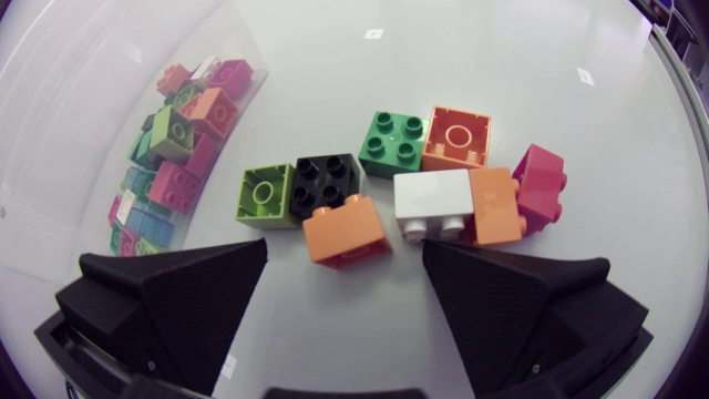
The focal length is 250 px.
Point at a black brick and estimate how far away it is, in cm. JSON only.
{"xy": [324, 183], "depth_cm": 12.8}
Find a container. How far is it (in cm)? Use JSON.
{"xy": [238, 45], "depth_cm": 17.1}
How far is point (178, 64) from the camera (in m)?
0.127
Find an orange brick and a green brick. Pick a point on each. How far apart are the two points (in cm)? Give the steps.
Orange brick: at (345, 226), depth ≈ 10.1 cm
Green brick: at (393, 137), depth ≈ 12.5 cm
Gap across the image ≈ 4.8 cm
Depth gap = 12.5 − 10.1 = 2.4 cm
Distance = √(gap across the image² + depth gap²) = √(4.8² + 2.4²) = 5.4 cm
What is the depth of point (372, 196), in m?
0.137
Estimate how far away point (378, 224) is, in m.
0.098
